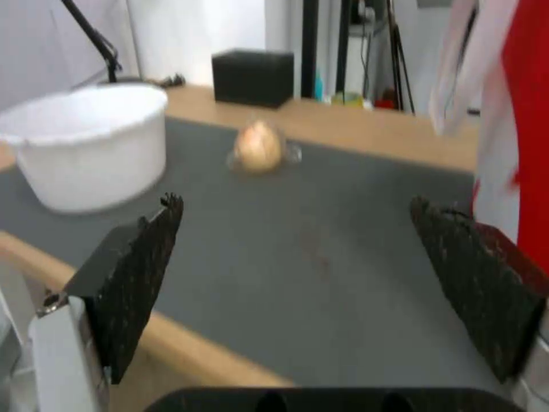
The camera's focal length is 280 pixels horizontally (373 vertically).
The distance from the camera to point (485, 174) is 270 millimeters.
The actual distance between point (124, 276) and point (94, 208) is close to 382 millimeters.
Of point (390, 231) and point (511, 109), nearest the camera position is point (511, 109).
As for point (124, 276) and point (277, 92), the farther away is point (277, 92).
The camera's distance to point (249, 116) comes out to 713 millimeters.
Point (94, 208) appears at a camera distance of 396 millimeters.
